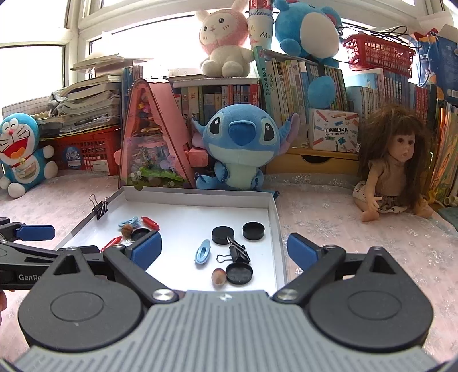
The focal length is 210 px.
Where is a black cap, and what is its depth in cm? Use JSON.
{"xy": [253, 230], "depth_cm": 31.8}
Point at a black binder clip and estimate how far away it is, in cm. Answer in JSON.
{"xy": [100, 208], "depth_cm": 32.8}
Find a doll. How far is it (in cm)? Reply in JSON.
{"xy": [393, 150], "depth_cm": 33.0}
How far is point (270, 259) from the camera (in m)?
0.274
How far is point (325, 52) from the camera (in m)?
0.445
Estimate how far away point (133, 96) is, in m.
0.357
